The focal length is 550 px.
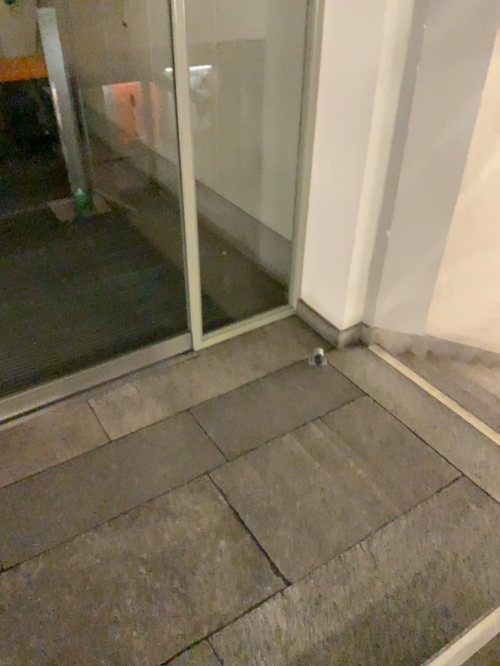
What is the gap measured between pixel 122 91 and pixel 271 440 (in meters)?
3.52

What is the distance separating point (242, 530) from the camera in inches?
78.3

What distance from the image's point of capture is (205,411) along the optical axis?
2473 mm

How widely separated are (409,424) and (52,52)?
3.30m

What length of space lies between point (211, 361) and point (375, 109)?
1362 millimetres

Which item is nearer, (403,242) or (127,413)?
(127,413)

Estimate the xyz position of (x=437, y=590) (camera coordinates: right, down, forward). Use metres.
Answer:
(0.62, 0.87, 1.81)

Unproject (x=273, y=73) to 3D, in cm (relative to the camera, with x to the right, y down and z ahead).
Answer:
(13, -132, 288)

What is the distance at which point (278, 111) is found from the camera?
2951 mm

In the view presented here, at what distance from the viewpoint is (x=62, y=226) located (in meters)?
3.98

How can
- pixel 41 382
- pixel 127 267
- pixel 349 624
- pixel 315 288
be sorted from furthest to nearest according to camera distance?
1. pixel 127 267
2. pixel 315 288
3. pixel 41 382
4. pixel 349 624

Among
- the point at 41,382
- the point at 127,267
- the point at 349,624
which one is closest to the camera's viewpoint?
the point at 349,624

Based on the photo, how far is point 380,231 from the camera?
8.67 ft

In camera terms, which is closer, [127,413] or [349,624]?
[349,624]

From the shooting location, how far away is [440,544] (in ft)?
6.41

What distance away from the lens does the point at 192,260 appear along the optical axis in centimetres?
259

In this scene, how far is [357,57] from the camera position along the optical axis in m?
2.24

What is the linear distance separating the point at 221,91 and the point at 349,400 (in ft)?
6.84

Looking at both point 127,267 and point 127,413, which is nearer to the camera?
point 127,413

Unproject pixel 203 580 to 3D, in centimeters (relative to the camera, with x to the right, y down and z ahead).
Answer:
(-15, 84, 184)

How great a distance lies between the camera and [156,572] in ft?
6.10

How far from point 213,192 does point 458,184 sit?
1696 millimetres

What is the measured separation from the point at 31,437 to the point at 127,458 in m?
0.44
